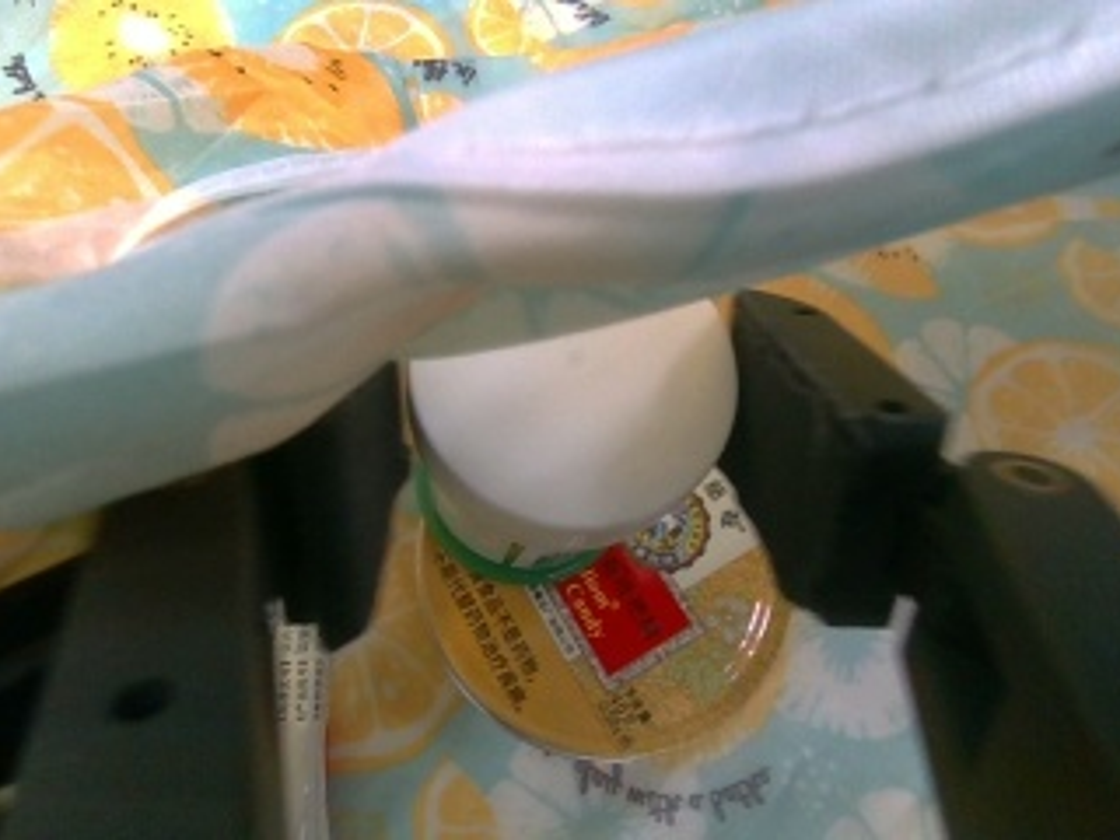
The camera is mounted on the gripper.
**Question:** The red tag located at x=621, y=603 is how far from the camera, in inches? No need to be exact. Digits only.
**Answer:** 5

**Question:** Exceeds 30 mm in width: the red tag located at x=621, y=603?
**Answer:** no

